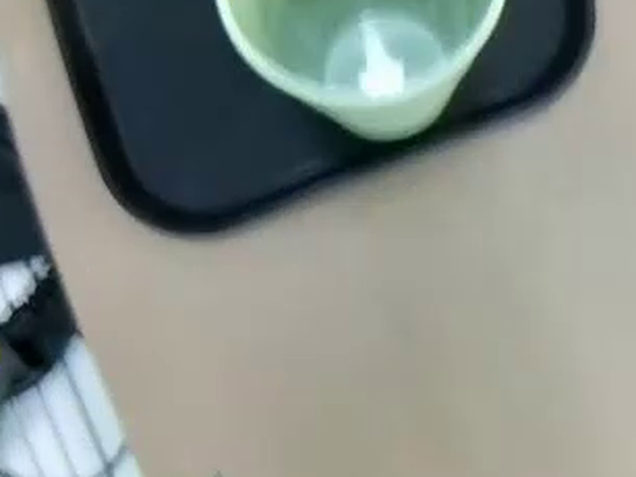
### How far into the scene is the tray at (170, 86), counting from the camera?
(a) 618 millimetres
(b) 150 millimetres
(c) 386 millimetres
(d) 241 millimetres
(c)

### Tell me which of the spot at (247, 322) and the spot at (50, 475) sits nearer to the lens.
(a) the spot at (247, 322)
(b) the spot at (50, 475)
(a)

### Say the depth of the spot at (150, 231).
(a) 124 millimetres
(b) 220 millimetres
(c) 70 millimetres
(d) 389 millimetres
(d)

